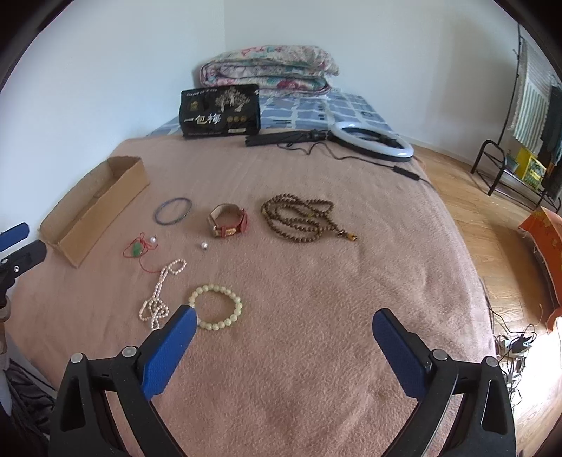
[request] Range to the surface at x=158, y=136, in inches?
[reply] That's 22.9 in.
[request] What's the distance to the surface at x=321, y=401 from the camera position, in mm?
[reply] The surface at x=321, y=401 sits about 163 mm away.
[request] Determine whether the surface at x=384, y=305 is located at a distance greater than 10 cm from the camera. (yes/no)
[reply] Yes
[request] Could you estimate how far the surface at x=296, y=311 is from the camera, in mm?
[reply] Roughly 227 mm.
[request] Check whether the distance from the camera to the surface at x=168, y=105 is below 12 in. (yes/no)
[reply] No
